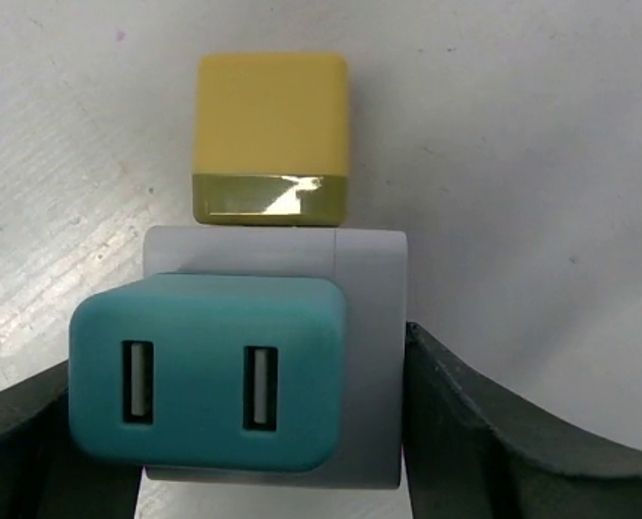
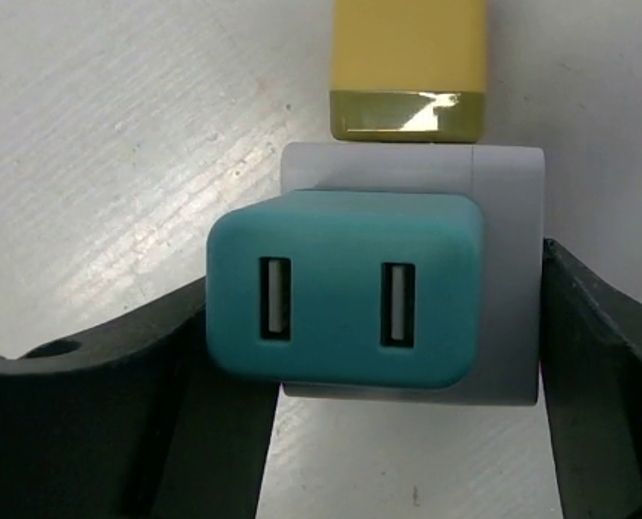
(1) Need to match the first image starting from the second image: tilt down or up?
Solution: up
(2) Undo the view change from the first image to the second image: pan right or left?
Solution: right
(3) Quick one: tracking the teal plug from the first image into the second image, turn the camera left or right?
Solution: right
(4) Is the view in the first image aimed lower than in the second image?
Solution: no
